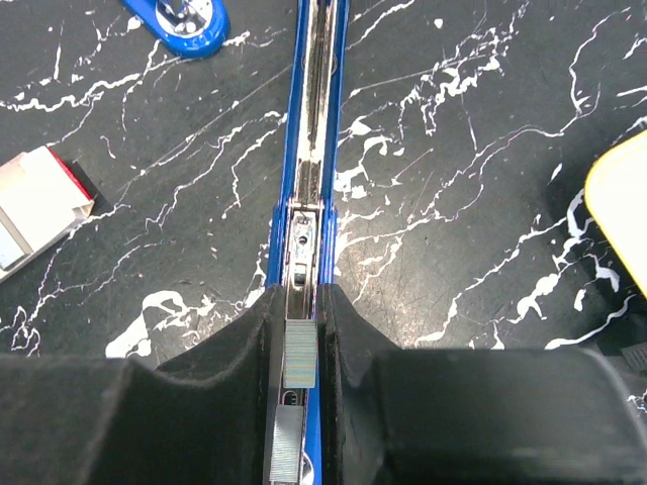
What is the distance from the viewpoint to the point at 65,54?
20.5cm

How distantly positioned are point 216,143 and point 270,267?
0.070m

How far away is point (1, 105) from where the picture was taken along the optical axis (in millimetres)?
202

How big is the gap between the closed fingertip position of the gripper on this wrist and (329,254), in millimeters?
44

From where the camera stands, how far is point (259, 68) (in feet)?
0.685

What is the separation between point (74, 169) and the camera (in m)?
0.202

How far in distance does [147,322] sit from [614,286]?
9.57 inches

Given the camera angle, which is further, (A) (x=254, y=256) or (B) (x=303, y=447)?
(A) (x=254, y=256)

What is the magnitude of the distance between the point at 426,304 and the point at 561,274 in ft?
0.244

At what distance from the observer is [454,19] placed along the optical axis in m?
0.215

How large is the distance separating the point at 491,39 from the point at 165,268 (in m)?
0.212

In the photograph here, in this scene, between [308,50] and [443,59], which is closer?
[308,50]

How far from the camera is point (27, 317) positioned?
0.196 meters

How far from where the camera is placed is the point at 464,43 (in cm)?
21.4

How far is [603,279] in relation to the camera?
0.684ft

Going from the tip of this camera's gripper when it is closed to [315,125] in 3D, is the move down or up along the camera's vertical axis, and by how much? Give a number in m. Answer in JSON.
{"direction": "up", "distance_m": 0.072}

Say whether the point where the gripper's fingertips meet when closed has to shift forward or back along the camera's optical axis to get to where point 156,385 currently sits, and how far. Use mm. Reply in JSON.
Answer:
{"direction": "back", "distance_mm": 115}

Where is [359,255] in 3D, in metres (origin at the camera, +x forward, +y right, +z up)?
(0.204, 0.018, -0.005)

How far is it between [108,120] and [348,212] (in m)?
0.133

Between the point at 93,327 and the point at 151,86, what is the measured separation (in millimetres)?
127

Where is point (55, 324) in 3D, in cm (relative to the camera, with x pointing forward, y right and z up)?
(19.6, -13.4, -3.9)

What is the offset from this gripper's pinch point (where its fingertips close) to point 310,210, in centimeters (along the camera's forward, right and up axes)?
(3.1, 0.2, 3.3)

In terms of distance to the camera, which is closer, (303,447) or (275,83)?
(303,447)

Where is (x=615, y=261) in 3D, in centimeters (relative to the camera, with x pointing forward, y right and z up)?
(21.0, 15.5, -0.8)

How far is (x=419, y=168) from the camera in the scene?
0.209m
